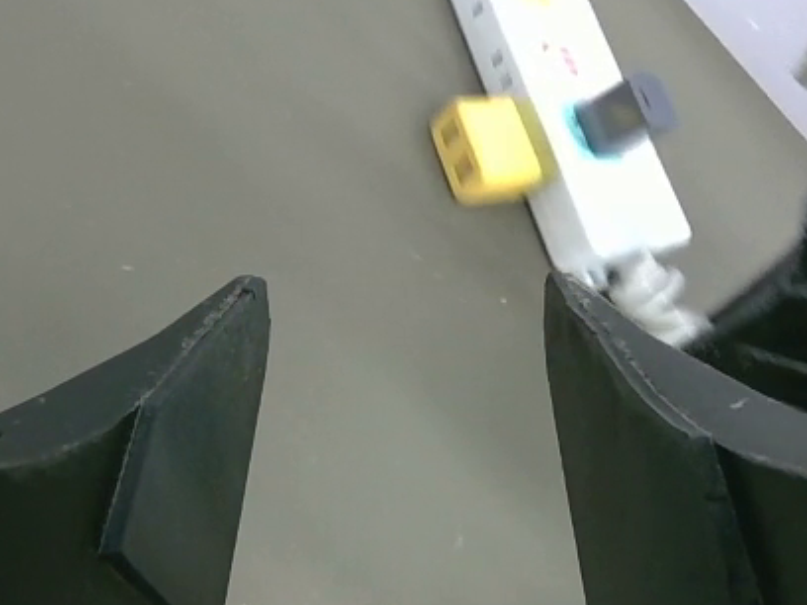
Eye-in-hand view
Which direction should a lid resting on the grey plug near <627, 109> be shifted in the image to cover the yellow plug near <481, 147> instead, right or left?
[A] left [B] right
A
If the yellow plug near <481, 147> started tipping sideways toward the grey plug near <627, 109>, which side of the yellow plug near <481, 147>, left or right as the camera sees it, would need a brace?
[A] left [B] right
B
